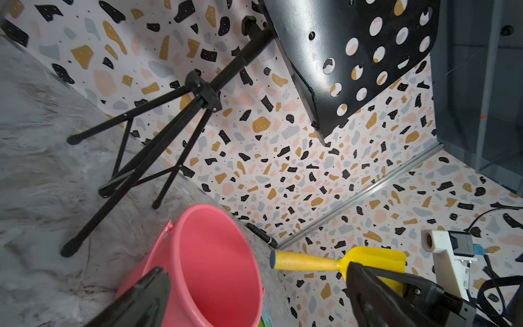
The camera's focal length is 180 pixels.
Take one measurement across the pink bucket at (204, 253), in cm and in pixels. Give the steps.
Real size ≈ 20.3 cm
Opposite edges: (154, 244), (261, 313)
Size in the image = sqrt((261 - 154)^2 + (313 - 244)^2) = 127 px
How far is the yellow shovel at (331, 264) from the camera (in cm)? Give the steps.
Real size ≈ 19.7 cm
Opposite edges: (270, 267), (405, 261)
Size in the image = sqrt((405 - 270)^2 + (267 - 261)^2) = 135 px
Depth = focal length * real size / size in the image = 180 * 19.7 / 135 = 26.3 cm
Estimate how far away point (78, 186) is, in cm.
34.9
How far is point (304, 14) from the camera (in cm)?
24.1
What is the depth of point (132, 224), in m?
0.398
